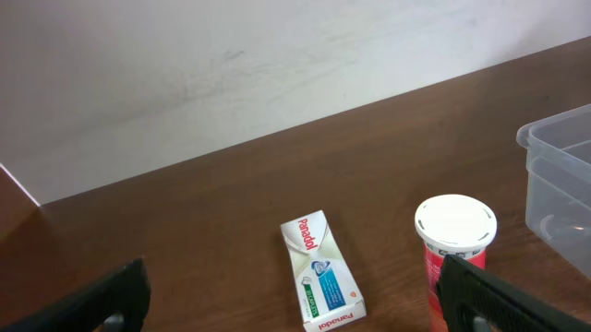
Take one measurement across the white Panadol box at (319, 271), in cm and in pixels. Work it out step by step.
Physical size ≈ 4.7 cm
Opposite edges: (295, 280), (344, 263)
Apparent size = sqrt((344 - 295)^2 + (280 - 263)^2) = 52 px
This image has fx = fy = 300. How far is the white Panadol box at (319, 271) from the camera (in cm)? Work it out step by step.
Distance = focal length * physical size / apparent size = 300 * 4.7 / 52 = 27.1 cm
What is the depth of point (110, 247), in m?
0.445
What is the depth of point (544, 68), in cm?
53.1
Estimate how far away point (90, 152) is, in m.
0.612
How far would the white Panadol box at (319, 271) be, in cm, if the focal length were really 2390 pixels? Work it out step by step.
Distance = focal length * physical size / apparent size = 2390 * 4.7 / 52 = 216.0 cm
